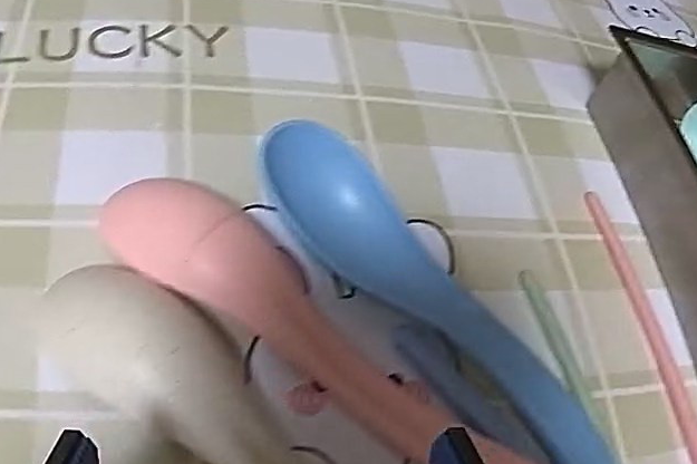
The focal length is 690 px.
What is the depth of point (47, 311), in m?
0.19
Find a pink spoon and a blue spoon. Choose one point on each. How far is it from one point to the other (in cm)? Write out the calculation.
Pink spoon: at (181, 233), depth ≈ 18.7 cm
Blue spoon: at (322, 189), depth ≈ 20.5 cm
Gap in the image plane ≈ 4.3 cm
Depth gap = 20.5 - 18.7 = 1.8 cm
Straight-line distance = √(gap in the image plane² + depth gap²) = √(4.3² + 1.8²) = 4.7 cm
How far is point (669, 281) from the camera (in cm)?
22.5
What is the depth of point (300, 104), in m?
0.25
